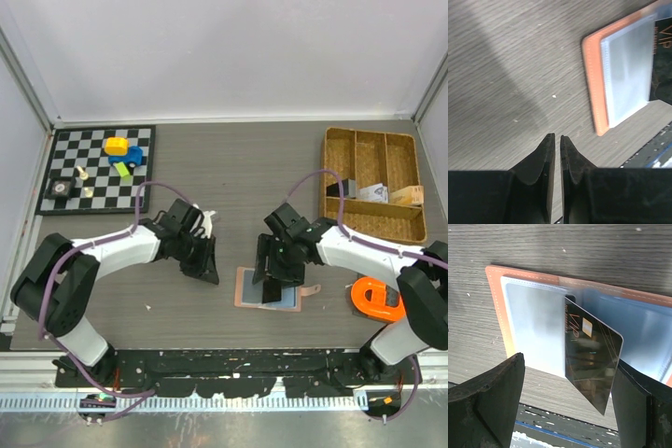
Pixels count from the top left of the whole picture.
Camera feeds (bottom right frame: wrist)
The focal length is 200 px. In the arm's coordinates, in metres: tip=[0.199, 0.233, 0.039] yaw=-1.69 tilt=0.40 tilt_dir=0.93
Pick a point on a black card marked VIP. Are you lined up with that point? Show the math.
Black card marked VIP: at (589, 352)
Spot straight below the gripper: (569, 352)
Error right in the image ≈ 0.018 m
Error up in the image ≈ 0.012 m
Image right, in the arm's axes = (cos(yaw), sin(yaw)) = (cos(-1.69), sin(-1.69)) = (-0.119, -0.993)
Image up, in the arm's axes = (-sin(yaw), cos(yaw)) = (0.993, -0.119)
Move = error right × image right + error up × image up = 0.018 × (-0.119, -0.993) + 0.012 × (0.993, -0.119) = (0.010, -0.019) m
Goal = tip + move = (0.199, 0.233) + (0.010, -0.019) = (0.209, 0.214) m
Length of the move = √(0.010² + (-0.019)²) = 0.021 m
Lined up (within 0.02 m)? 0.021 ≥ 0.02, so no
